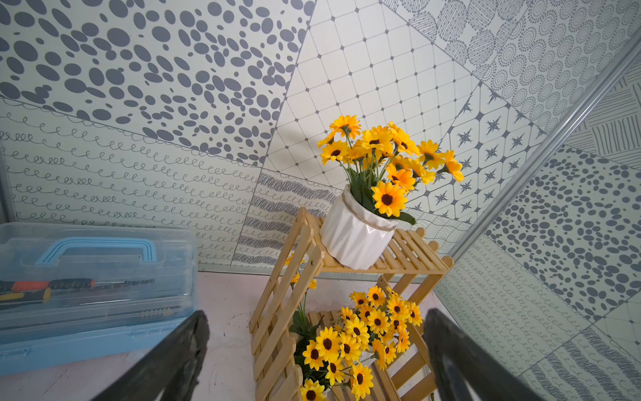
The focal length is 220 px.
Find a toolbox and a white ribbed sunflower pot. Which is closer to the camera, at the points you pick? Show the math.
Toolbox: at (98, 287), depth ≈ 33.0 cm
White ribbed sunflower pot: at (357, 233), depth ≈ 27.9 cm
Comparison: 27.9 < 33.0
Answer: white ribbed sunflower pot
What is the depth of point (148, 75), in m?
0.34
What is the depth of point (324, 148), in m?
0.29
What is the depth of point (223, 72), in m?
0.37
